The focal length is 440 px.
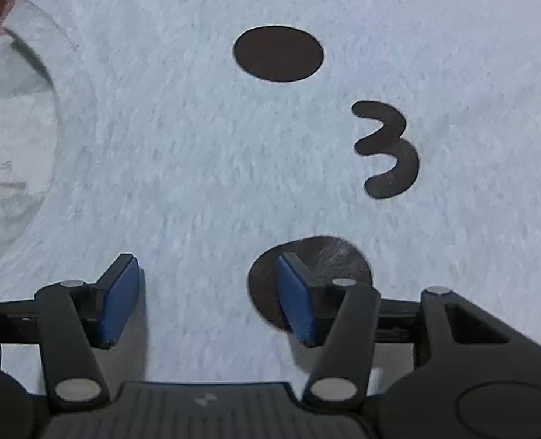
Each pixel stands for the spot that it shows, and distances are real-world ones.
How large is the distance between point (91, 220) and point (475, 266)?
172 millimetres

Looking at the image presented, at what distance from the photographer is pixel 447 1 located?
0.258 meters

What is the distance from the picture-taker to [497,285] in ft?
0.572

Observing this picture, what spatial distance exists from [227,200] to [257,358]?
6.9 cm

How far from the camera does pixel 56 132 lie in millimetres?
204

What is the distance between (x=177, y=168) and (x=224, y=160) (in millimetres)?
22

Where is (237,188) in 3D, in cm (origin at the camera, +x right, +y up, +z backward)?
(-1.5, 1.4, -19.1)

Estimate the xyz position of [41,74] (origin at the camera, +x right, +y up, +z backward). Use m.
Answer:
(-0.136, 0.086, -0.224)

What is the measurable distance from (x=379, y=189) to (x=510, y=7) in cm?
20.5

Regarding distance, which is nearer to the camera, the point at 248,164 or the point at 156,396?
the point at 156,396

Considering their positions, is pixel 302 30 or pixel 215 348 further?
pixel 302 30

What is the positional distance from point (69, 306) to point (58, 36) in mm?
218

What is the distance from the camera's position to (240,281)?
0.172 metres

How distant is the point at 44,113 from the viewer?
8.28 inches

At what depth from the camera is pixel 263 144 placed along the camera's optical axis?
20.2 centimetres

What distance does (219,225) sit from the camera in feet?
0.599

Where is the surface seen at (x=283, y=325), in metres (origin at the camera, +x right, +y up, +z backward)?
(0.006, -0.041, -0.165)

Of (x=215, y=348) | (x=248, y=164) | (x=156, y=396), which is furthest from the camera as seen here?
(x=248, y=164)

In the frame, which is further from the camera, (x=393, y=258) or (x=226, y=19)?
(x=226, y=19)

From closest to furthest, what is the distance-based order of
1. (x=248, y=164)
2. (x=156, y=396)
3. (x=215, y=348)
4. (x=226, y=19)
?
(x=156, y=396) < (x=215, y=348) < (x=248, y=164) < (x=226, y=19)

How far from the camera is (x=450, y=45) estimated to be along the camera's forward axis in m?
0.237

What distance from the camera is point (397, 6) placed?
0.253 m
